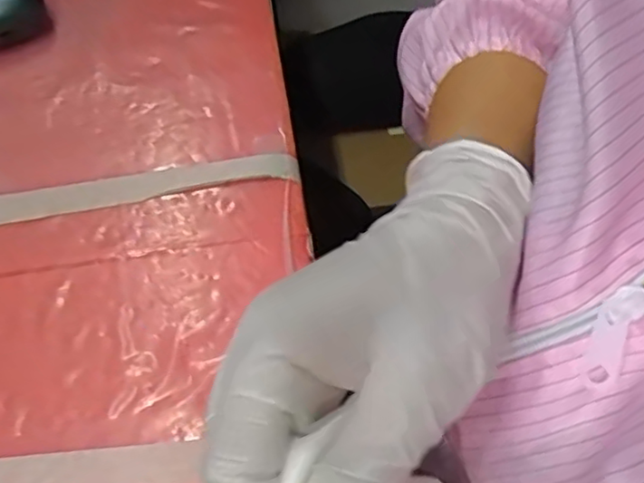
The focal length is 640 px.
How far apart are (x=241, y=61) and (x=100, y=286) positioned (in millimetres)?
170

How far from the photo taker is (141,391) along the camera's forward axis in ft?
0.93

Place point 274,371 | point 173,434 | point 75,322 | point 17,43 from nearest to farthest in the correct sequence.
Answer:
point 274,371 → point 173,434 → point 75,322 → point 17,43

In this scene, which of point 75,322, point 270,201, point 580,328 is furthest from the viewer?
point 270,201

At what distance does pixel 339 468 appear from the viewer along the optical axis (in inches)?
6.18

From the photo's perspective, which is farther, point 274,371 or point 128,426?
point 128,426

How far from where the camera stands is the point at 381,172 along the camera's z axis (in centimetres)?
61.4

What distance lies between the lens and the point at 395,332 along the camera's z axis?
16.2 cm

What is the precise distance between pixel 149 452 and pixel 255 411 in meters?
0.13

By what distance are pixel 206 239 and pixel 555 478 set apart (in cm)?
20.4

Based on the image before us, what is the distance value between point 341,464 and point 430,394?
28 millimetres

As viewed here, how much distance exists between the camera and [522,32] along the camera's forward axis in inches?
10.90

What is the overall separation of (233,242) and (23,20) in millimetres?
196

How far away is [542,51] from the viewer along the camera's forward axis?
27.7 cm

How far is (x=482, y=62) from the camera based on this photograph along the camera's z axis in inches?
10.89

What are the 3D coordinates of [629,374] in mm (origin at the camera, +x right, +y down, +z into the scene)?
(91, 39, 181)

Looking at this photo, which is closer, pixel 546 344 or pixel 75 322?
pixel 546 344

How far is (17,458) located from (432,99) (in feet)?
0.78

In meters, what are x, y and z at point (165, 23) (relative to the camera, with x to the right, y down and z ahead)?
(-0.098, -0.137, 0.417)

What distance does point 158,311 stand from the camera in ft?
1.01

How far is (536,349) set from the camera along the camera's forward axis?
0.19 m

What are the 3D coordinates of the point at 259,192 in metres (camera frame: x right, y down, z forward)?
(-0.033, -0.026, 0.345)

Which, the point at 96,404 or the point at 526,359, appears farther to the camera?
the point at 96,404
